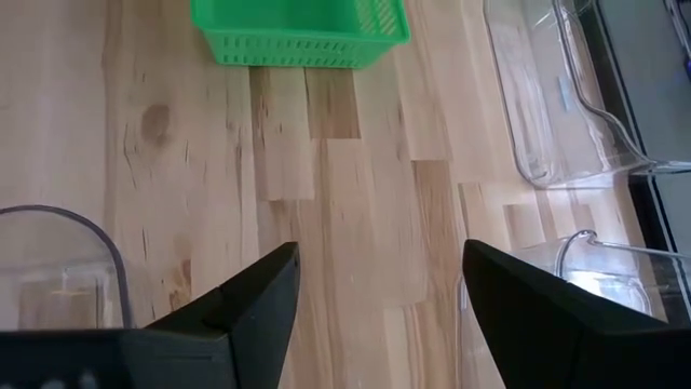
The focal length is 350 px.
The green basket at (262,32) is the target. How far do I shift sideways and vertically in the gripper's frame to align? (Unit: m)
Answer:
0.071 meters left, then 0.075 meters up.
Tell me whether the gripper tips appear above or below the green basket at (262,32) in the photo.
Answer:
Below.
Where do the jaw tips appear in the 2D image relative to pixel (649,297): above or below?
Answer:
Above.
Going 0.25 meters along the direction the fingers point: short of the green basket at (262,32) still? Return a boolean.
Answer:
False
